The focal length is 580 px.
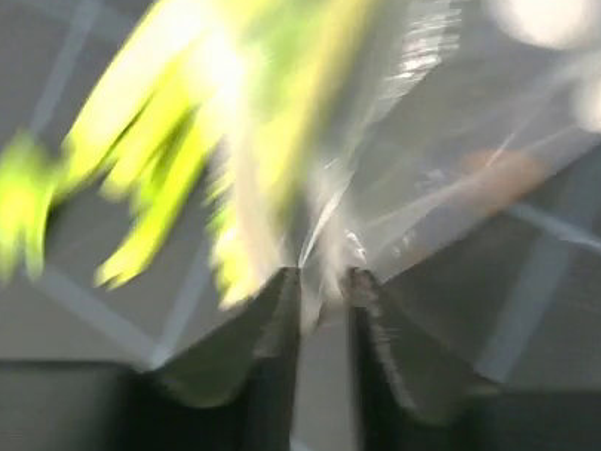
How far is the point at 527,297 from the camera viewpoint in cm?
17.6

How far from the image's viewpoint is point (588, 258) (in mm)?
170

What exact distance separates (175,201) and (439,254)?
102mm

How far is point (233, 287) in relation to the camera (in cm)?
21.6

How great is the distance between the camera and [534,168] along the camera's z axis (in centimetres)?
17.5

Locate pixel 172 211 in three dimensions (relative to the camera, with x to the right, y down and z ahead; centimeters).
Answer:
(-4.9, -0.5, 22.6)

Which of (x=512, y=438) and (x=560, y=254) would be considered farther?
(x=560, y=254)

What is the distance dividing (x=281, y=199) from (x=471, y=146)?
6.4cm

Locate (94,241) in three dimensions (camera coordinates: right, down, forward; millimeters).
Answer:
(-84, 6, 243)

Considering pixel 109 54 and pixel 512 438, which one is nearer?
pixel 512 438

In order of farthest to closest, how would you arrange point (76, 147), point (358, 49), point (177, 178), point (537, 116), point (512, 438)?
point (76, 147) > point (177, 178) > point (358, 49) > point (537, 116) > point (512, 438)

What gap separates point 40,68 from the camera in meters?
0.261

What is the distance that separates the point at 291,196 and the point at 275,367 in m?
0.114

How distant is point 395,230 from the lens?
0.613 feet

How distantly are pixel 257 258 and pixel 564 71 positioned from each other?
0.374 ft

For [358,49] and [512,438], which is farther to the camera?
[358,49]

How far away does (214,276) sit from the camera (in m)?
0.220

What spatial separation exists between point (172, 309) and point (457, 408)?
0.654 feet

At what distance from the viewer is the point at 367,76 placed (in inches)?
7.62

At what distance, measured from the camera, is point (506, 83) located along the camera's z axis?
17.7 cm

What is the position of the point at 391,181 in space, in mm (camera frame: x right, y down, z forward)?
(30, -14, 188)

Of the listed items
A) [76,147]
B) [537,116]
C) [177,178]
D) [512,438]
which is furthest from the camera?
[76,147]

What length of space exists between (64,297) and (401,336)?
0.621 feet
